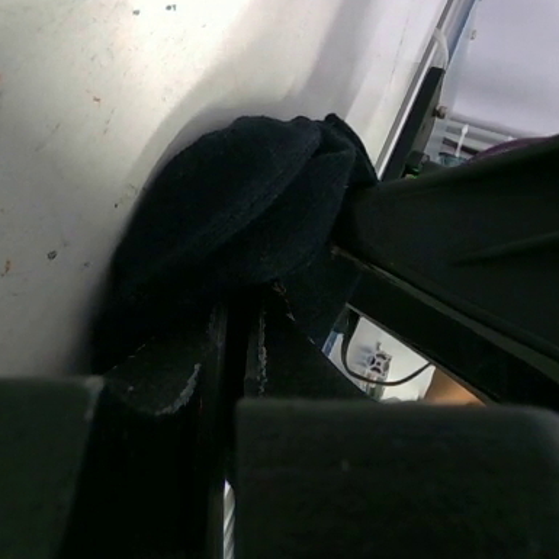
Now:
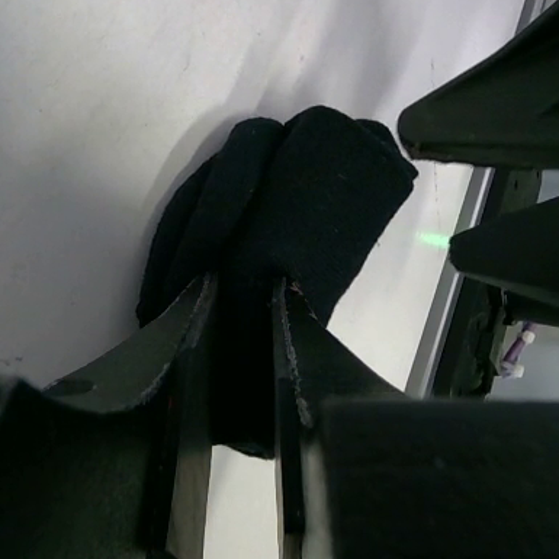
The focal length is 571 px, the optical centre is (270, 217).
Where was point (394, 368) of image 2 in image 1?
hidden
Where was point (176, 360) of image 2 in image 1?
on the gripper
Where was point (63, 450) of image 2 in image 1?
on the gripper
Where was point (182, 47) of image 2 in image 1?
out of view
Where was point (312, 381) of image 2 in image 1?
on the gripper
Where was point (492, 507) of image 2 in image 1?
on the gripper
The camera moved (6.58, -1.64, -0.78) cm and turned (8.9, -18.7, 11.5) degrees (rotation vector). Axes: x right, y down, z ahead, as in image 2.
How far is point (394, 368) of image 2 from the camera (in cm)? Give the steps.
Match in image 1: hidden, so can't triangulate
Estimated depth ≈ 26.6 cm
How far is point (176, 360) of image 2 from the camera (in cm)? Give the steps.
Match in image 1: it moves with the camera, so can't triangulate
Estimated depth ≈ 8.7 cm
